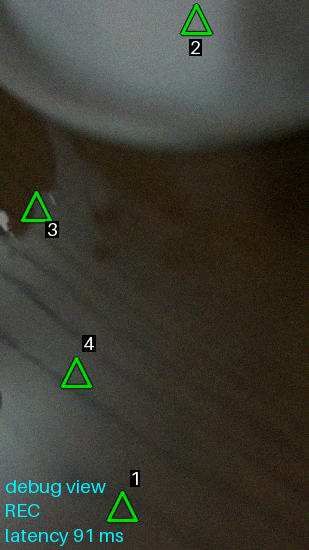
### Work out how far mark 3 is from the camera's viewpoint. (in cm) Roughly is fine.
I'd estimate 18 cm.

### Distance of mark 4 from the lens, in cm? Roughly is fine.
I'd estimate 18 cm.

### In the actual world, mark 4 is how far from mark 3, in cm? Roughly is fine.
approx 5 cm

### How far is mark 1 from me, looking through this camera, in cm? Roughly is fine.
The depth is 18 cm.

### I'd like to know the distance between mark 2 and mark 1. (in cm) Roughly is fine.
Estimated: 15 cm.

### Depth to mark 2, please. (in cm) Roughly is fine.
Maybe 16 cm.

